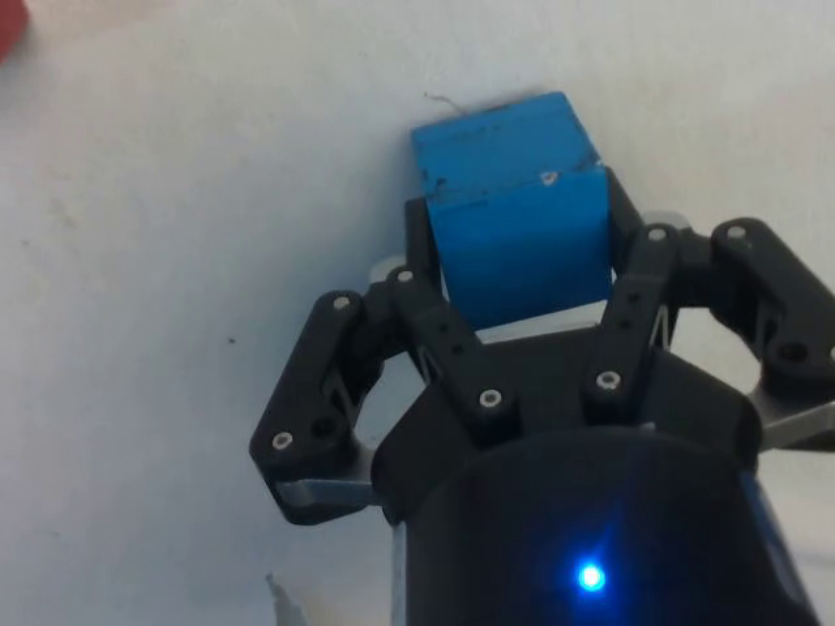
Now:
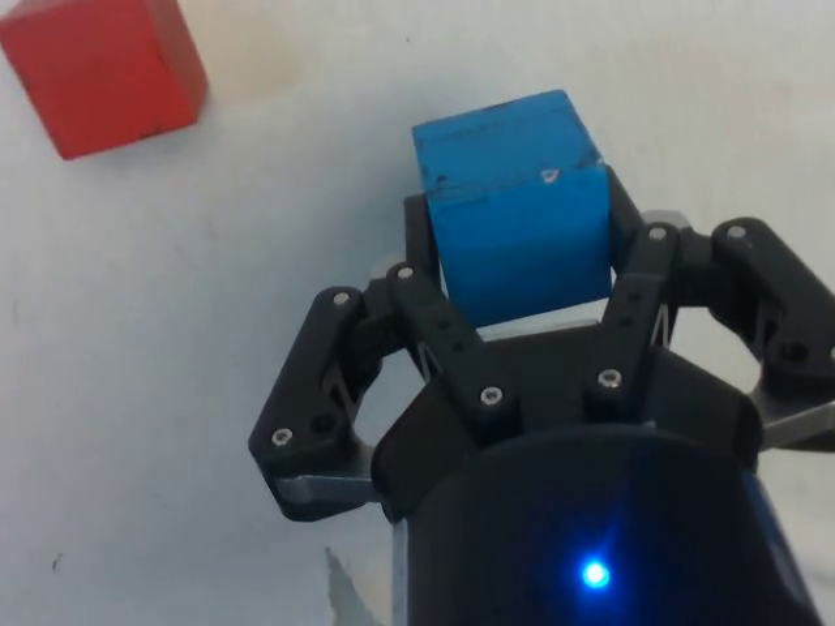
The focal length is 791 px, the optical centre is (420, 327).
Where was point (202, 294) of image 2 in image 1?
[66, 297]
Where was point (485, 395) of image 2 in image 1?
moved
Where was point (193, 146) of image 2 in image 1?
[19, 103]
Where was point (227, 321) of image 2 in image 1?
[105, 329]
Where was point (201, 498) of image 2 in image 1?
[107, 533]
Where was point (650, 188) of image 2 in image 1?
[649, 133]
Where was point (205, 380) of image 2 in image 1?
[88, 401]
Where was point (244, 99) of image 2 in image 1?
[81, 33]
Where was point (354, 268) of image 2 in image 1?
[265, 254]
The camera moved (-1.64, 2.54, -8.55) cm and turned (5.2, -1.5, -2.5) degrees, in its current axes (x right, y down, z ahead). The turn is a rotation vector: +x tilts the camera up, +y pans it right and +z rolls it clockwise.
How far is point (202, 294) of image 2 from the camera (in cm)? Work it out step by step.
In image 1: (66, 297)
Lens distortion: small
Corrected for the turn = (66, 297) rotated by (-5.2, 1.5, 2.5) degrees = (91, 354)
Disparity in x = 91 - 202 = -111 px
Pixels from centre = 91 - 420 = -329 px
Depth = (focal length × move right - pixels from centre × move ahead) / disparity = (791 × (-1.64) - (-329) × (-8.55)) / (-111) = (-1297.24 - 2812.95) / (-111) = -4110.19 / (-111) = 37.0 cm
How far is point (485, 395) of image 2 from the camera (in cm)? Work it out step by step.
In image 1: it moved, so can't triangulate
Depth by eye ≈ 14.1 cm
